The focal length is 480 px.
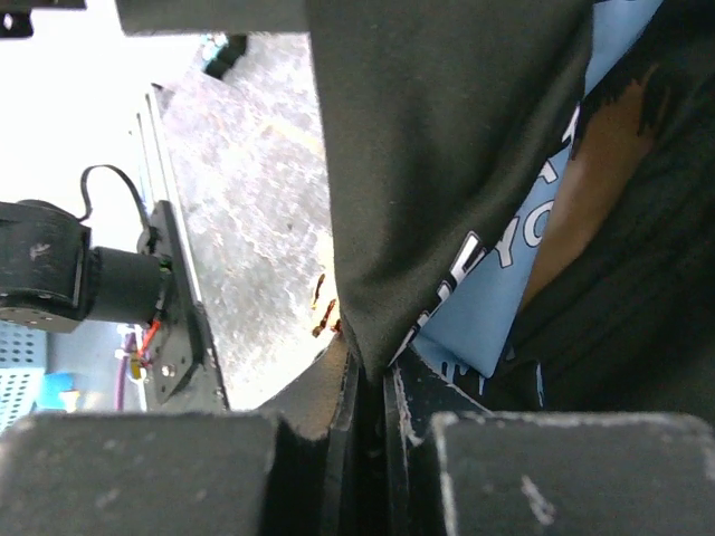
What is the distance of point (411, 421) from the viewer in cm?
7.2

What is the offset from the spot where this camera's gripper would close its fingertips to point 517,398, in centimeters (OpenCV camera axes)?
(5.0, 2.7, 1.1)

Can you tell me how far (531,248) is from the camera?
0.407 ft

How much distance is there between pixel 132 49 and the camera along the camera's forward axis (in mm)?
586

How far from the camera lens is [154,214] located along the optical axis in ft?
1.63

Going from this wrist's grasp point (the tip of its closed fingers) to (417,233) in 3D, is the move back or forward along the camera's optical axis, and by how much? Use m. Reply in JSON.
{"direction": "back", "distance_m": 0.053}

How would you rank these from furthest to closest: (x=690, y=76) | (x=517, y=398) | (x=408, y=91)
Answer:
1. (x=517, y=398)
2. (x=690, y=76)
3. (x=408, y=91)

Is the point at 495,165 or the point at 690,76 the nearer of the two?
the point at 495,165

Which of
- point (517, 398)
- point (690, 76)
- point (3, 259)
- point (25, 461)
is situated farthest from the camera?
point (3, 259)

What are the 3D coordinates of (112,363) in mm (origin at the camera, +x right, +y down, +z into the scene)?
(-264, 103, 530)

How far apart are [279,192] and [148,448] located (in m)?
0.32

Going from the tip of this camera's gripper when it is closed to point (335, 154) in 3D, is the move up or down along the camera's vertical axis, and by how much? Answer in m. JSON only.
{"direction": "up", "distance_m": 0.039}

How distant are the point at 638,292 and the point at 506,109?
86 mm

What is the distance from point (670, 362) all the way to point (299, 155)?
254mm

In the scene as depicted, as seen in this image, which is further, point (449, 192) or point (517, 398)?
point (517, 398)

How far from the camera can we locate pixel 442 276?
0.317ft

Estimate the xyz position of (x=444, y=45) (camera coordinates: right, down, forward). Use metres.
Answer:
(0.016, -0.041, 0.088)

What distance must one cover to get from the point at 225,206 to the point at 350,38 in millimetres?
334

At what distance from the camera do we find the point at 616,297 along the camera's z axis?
14.8cm

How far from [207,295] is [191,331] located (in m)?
0.03

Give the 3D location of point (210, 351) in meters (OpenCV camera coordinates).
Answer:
(-0.112, 0.064, 0.374)

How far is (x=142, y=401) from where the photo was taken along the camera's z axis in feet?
1.48

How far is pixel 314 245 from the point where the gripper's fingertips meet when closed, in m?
0.16

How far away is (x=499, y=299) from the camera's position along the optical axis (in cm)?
13.0

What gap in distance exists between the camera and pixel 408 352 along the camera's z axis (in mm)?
108

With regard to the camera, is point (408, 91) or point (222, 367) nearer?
point (408, 91)

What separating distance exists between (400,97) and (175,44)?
60.2 cm
